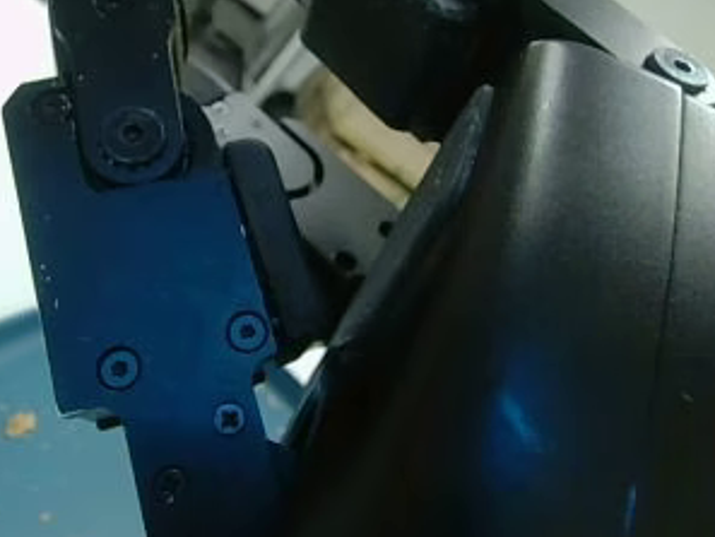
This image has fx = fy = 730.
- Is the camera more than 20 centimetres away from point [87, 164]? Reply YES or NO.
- NO.
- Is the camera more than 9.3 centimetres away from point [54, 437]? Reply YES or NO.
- YES.
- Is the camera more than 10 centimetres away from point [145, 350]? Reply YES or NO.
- NO.
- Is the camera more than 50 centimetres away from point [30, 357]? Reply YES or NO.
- NO.
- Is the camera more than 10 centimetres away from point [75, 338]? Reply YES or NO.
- NO.
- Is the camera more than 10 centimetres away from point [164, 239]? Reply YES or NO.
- NO.
